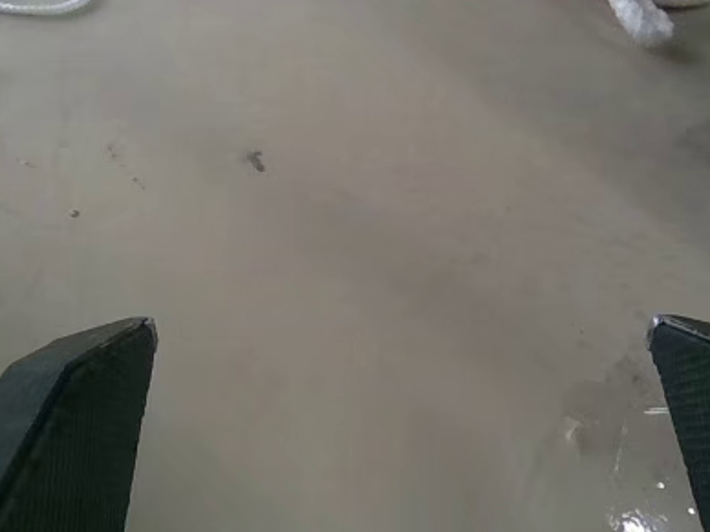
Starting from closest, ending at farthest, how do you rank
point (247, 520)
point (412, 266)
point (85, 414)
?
point (85, 414)
point (247, 520)
point (412, 266)

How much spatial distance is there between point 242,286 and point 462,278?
54 millimetres

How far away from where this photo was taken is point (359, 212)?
186mm

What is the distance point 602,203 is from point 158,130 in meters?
0.13

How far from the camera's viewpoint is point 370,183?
0.20 metres

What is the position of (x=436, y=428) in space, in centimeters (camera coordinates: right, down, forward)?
(1.6, 3.3, 14.6)

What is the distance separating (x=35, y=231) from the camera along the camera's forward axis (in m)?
0.16

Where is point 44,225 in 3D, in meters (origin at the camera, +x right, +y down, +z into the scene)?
(-0.070, -0.009, 0.161)

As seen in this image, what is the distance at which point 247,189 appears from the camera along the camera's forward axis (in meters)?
0.18

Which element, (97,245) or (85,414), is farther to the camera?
(97,245)

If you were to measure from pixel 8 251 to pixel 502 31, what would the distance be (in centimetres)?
19.3

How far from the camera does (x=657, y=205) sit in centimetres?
21.8

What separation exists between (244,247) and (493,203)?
0.237 ft

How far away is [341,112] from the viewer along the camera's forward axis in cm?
21.3

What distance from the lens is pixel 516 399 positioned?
156 millimetres

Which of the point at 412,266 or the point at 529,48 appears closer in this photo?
the point at 412,266

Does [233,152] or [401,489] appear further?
[233,152]

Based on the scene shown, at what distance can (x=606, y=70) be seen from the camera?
0.27 metres

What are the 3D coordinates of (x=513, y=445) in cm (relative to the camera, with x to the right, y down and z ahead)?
(3.2, 3.7, 14.8)

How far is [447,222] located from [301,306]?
0.170ft

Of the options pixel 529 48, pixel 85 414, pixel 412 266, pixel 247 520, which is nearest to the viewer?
pixel 85 414

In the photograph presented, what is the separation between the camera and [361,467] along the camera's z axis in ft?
0.45

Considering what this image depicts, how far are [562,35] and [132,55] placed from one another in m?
0.16
